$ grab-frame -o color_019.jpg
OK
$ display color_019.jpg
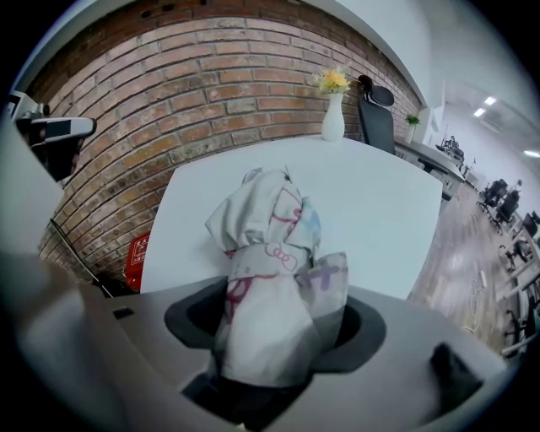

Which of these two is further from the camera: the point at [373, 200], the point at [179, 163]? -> The point at [179, 163]
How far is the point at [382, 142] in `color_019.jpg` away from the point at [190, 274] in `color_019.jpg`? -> Approx. 1.033 meters
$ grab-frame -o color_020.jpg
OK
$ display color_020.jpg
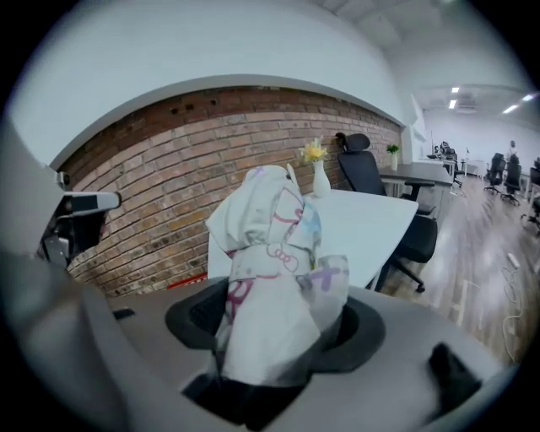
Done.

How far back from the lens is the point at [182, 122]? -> Approx. 0.443 meters
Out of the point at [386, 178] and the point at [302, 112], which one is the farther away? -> The point at [386, 178]
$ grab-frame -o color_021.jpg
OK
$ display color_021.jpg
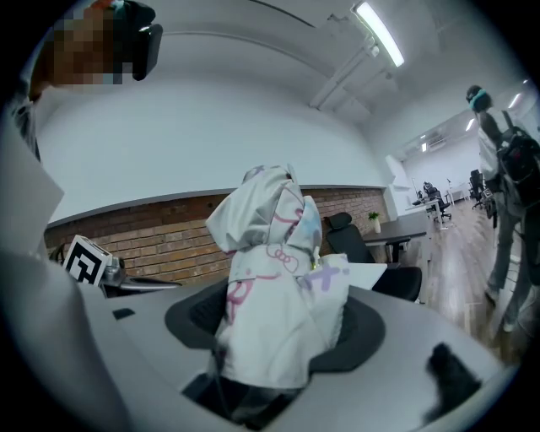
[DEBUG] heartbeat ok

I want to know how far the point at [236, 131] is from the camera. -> Approx. 0.896 meters
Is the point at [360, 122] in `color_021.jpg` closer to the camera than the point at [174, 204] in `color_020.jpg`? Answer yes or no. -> No
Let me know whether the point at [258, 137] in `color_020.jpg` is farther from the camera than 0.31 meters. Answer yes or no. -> Yes
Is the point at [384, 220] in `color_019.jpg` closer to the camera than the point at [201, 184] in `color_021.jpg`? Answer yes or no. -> Yes
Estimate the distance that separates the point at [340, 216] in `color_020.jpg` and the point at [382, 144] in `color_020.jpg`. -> Approx. 1.660 meters
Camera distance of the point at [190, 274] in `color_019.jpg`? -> Approx. 0.118 meters
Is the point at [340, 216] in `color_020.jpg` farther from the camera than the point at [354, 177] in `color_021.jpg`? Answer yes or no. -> No
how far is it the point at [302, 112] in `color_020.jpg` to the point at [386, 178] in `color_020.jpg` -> Approx. 0.926 meters
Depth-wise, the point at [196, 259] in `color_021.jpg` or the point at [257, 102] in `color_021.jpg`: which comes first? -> The point at [196, 259] in `color_021.jpg`
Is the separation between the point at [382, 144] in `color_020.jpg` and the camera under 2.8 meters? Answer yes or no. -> Yes
